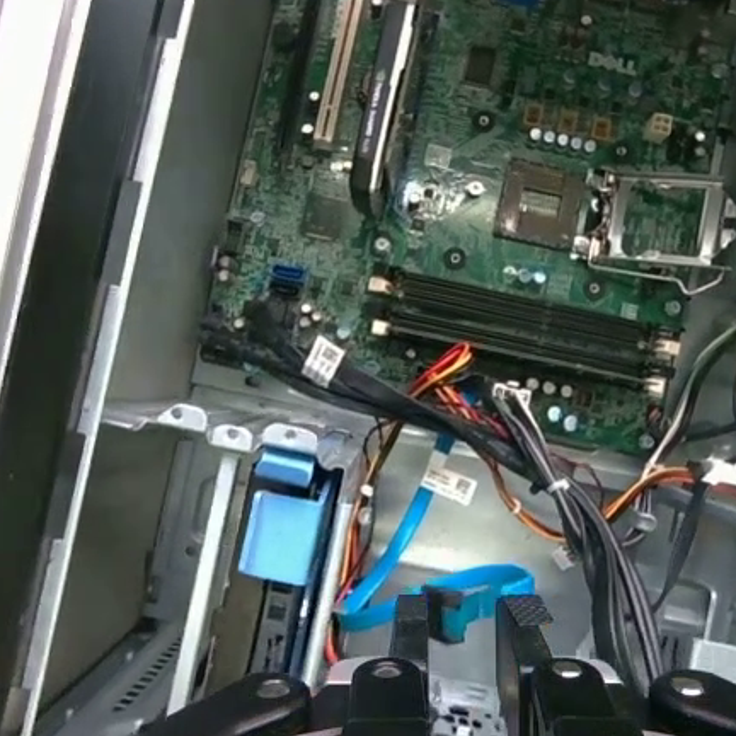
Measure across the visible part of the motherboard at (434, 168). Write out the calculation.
Actual size ≈ 24.7 cm
Edge pixels: (253, 120), (720, 244)
Size in pixels = √((720 - 253)² + (244 - 120)²) = 483 px
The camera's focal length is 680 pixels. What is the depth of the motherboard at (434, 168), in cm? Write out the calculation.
Depth = focal length · actual size / size in pixels = 680 · 24.7 / 483 = 34.8 cm
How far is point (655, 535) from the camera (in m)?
0.322
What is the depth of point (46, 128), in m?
0.370
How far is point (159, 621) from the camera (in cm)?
35.6
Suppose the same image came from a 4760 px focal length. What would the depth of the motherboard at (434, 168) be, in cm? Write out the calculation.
Depth = focal length · actual size / size in pixels = 4760 · 24.7 / 483 = 243.4 cm
